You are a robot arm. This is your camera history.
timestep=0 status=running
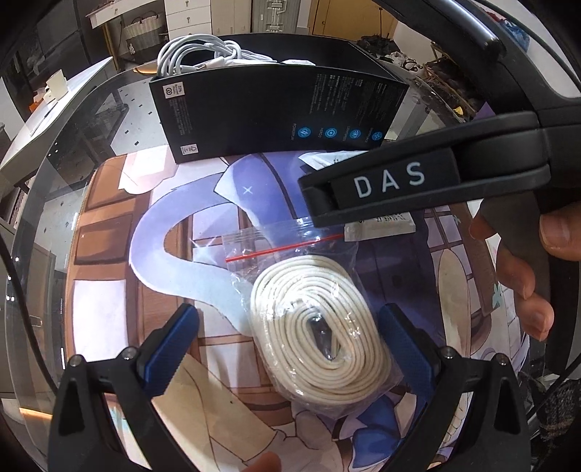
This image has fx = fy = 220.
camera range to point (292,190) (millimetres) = 152
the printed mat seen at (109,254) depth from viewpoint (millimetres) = 119
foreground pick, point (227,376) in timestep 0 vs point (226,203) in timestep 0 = point (227,376) in timestep 0
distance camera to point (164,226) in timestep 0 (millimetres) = 132
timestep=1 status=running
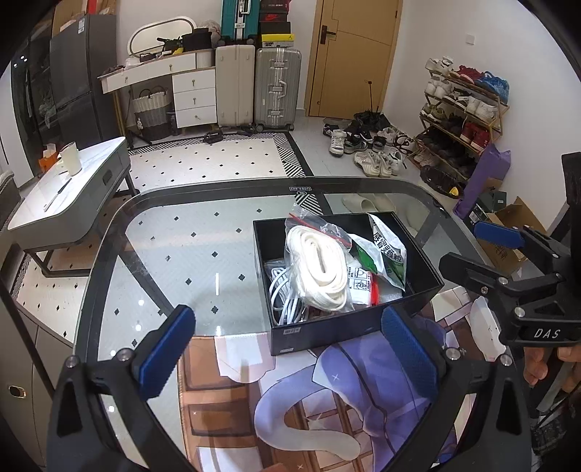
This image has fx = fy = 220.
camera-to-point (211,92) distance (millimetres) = 1356
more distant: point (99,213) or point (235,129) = point (235,129)
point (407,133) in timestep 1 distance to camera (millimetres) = 1813
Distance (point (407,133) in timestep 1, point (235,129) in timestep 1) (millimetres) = 1644
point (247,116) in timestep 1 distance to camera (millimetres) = 1572
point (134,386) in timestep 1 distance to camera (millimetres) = 45
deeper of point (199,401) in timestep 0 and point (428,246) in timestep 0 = point (428,246) in timestep 0
